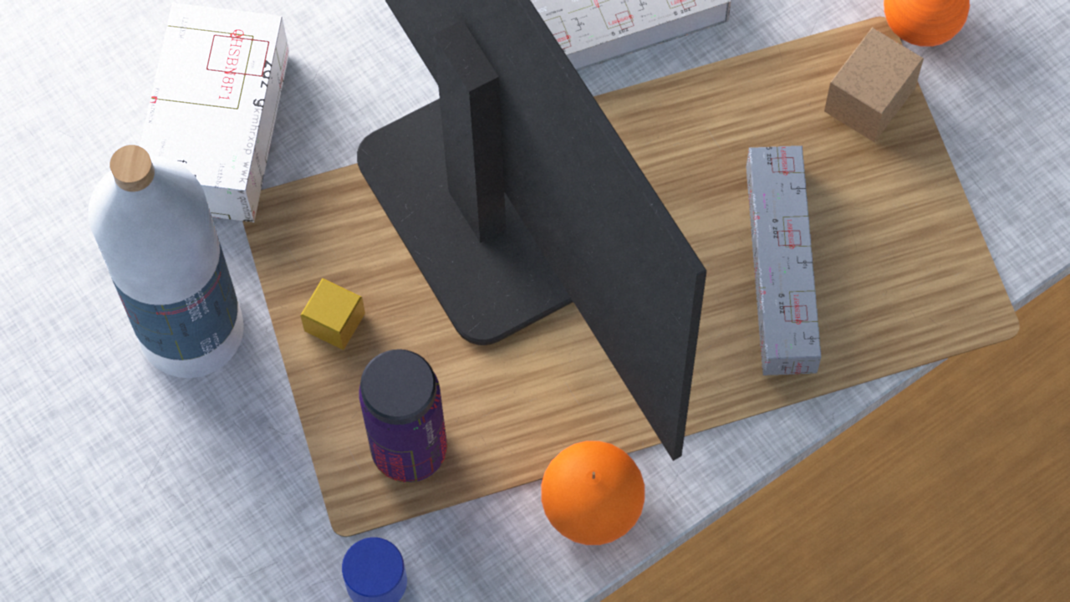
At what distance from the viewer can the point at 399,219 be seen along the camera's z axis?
2067mm

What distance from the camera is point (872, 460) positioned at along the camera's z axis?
111.29 inches

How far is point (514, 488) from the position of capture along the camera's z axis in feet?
6.518

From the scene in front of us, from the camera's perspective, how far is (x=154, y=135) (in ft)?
6.696

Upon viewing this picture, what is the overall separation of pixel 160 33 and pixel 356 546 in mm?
519

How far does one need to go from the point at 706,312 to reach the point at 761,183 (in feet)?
0.383

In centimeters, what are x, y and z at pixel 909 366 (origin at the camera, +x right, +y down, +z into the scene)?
(30.7, 5.4, 202.1)

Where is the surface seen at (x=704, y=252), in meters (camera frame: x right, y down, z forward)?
(0.142, -0.040, 2.063)

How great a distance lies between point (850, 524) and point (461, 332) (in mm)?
906

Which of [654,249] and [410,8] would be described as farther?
[410,8]

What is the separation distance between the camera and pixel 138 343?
2039 mm

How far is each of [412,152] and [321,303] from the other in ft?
0.553

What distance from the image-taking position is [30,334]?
2043mm

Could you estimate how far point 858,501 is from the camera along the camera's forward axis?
110.54 inches

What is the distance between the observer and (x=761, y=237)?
2.027 metres

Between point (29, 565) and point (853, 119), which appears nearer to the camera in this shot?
point (29, 565)

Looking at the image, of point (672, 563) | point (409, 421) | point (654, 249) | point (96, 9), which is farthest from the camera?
point (672, 563)

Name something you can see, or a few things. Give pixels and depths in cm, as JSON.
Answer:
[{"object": "box", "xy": [873, 84], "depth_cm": 206.2}]
